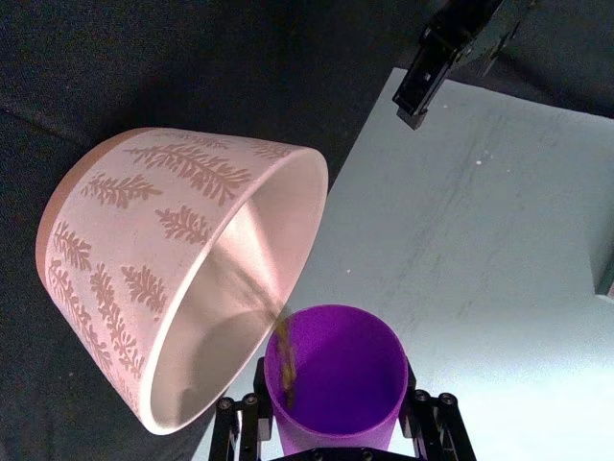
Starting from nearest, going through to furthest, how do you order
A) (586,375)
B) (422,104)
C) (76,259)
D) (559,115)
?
(76,259) < (422,104) < (586,375) < (559,115)

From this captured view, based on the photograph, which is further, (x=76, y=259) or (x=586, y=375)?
(x=586, y=375)

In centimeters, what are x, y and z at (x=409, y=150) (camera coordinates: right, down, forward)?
(22.0, -17.3, 80.8)

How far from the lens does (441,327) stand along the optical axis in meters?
0.743

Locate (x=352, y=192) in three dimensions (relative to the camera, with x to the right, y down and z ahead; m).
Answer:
(0.100, -0.083, 0.817)

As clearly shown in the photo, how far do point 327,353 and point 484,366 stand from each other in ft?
2.227

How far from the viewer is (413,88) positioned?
237mm

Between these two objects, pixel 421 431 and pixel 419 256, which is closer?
pixel 421 431

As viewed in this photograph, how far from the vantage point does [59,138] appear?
0.137 m

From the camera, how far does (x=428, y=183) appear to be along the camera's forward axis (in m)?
0.790

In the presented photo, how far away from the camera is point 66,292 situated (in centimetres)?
13.8

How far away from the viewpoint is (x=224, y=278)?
23.0 cm

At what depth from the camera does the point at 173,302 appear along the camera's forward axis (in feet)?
0.355

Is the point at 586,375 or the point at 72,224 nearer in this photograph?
the point at 72,224

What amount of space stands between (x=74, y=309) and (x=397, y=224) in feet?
2.328

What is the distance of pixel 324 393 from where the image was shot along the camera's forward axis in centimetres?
16.5

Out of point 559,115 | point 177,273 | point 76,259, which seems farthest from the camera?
point 559,115

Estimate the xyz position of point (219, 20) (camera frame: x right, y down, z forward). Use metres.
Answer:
(-0.042, -0.103, 0.183)

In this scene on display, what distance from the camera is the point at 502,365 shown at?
714 mm

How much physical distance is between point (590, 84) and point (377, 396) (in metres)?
0.769

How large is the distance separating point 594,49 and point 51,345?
855 mm

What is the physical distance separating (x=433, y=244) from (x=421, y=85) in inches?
22.83

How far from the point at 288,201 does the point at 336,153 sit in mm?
275
